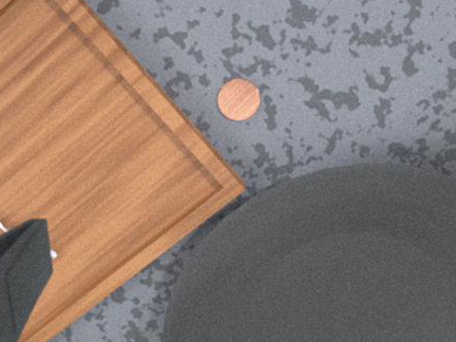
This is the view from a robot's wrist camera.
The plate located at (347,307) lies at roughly 11.8 inches from the camera.
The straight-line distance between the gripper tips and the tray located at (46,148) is 6.9 inches.
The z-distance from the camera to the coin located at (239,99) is 10.2 inches.
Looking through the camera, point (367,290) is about 11.6 inches away.
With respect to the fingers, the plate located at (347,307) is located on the right.
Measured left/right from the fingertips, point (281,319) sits 0.8 inches to the right.
